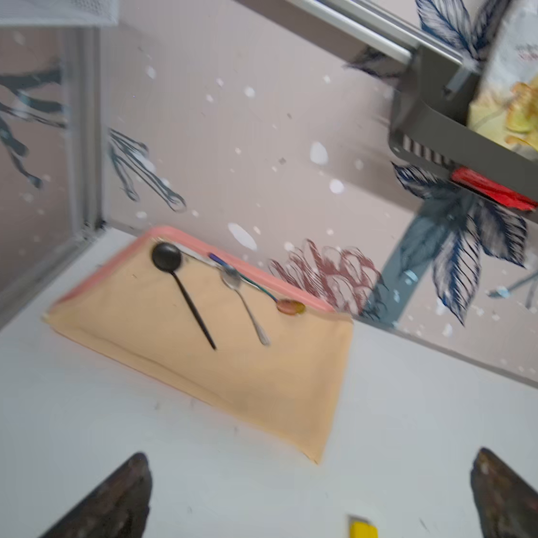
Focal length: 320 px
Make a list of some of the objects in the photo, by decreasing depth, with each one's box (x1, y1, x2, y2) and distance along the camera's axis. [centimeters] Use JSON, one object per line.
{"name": "silver spoon", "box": [220, 267, 270, 346], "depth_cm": 57.5}
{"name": "black ladle", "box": [151, 242, 217, 350], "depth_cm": 54.2}
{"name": "beige cloth", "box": [45, 242, 353, 463], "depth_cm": 46.1}

